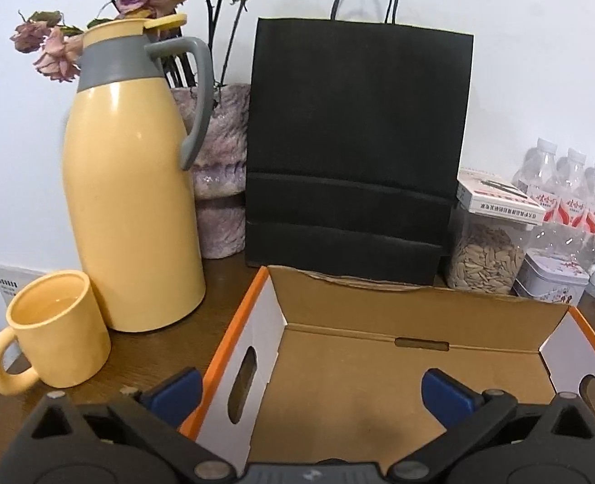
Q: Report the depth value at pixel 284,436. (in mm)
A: approx. 222 mm
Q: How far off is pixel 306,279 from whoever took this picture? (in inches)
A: approx. 12.2 in
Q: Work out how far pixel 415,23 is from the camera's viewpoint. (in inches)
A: approx. 15.3 in
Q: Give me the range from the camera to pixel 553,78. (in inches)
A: approx. 14.3 in
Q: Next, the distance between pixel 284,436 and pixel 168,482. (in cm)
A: approx. 20.2 cm
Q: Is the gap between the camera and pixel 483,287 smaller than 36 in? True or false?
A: true
